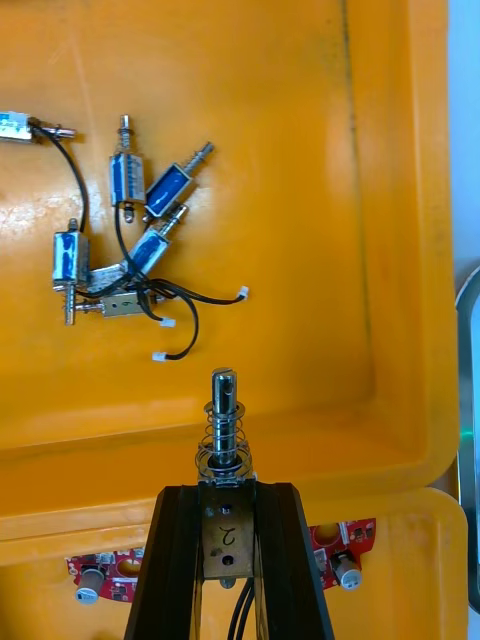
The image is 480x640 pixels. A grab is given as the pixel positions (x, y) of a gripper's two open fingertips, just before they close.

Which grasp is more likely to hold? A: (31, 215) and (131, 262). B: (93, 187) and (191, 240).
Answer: B

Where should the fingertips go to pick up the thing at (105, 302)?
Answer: [[51, 237], [194, 233]]

